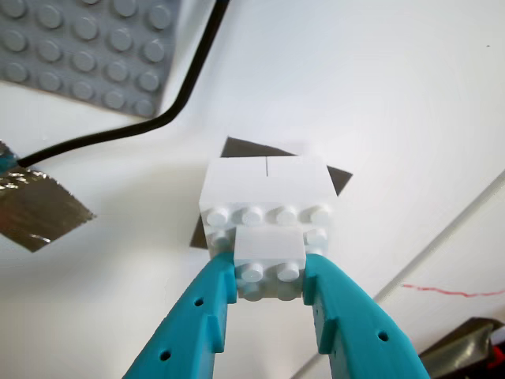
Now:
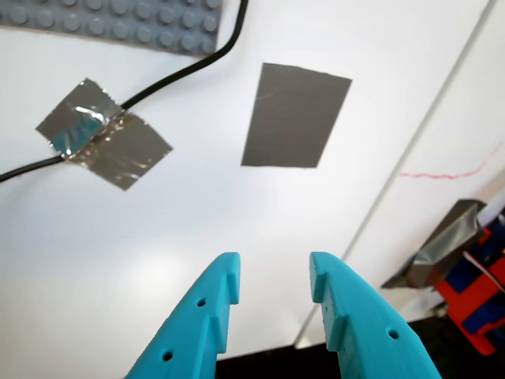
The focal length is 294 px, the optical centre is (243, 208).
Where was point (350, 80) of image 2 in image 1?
[350, 175]
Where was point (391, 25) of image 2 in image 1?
[414, 119]
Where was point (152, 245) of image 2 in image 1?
[70, 313]
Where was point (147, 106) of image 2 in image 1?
[61, 165]
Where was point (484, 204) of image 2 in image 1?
[501, 325]
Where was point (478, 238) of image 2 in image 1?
[487, 363]
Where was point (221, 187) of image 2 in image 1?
[163, 265]
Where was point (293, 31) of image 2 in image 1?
[272, 107]
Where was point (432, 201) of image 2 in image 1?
[438, 316]
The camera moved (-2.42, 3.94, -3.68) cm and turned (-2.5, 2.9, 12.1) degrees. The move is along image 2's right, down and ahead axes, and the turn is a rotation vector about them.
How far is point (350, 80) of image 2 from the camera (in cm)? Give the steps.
Match in image 1: (350, 175)
Lens distortion: small
Corrected for the turn = (350, 175) rotated by (2.5, -2.9, -12.1) degrees = (324, 143)
Disparity in y = 143 − 80 = 63 px
Pixels from centre = 143 − 208 = -65 px
Depth = (focal length × move down − pixels from centre × move ahead) / disparity = (294 × 3.94 − (-65) × (-3.68)) / 63 = (1158.36 − 239.2) / 63 = 919.16 / 63 = 14.6 cm
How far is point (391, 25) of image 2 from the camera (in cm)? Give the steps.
Match in image 1: (414, 119)
Lens distortion: small
Corrected for the turn = (414, 119) rotated by (2.5, -2.9, -12.1) degrees = (374, 75)
Disparity in y = 75 − 25 = 50 px
Pixels from centre = 75 − 208 = -133 px
Depth = (focal length × move down − pixels from centre × move ahead) / disparity = (294 × 3.94 − (-133) × (-3.68)) / 50 = (1158.36 − 489.44) / 50 = 668.92 / 50 = 13.4 cm
